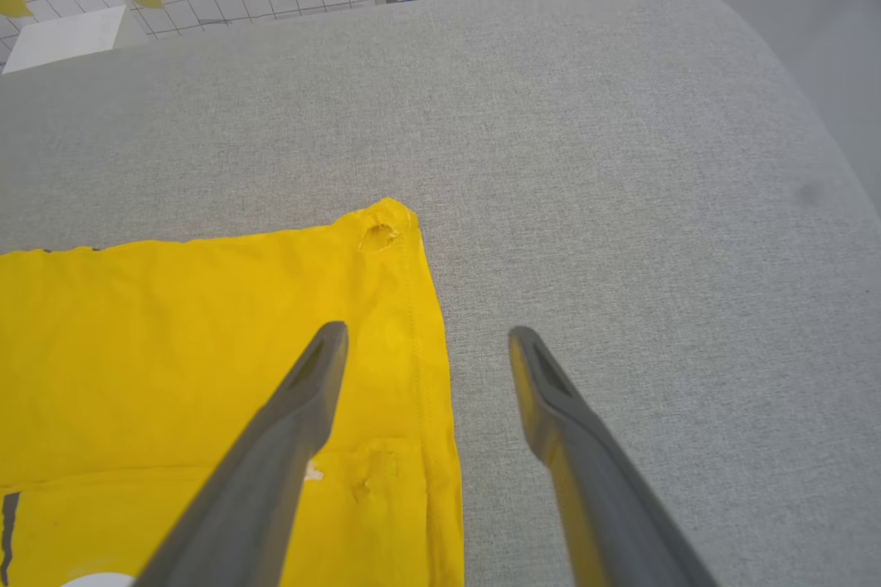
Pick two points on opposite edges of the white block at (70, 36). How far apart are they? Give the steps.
Real size ~ 23.9 cm
Endpoints: (12, 50), (137, 22)
Apparent size = sqrt((137 - 12)**2 + (50 - 22)**2) = 128 px
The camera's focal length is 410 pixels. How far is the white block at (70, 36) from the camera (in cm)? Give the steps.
Depth = focal length * real size / apparent size = 410 * 23.9 / 128 = 76.6 cm
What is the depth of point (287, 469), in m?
0.071
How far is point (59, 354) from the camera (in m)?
0.227
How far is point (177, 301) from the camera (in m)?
0.234
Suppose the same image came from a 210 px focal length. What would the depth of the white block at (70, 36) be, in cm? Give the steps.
Depth = focal length * real size / apparent size = 210 * 23.9 / 128 = 39.2 cm
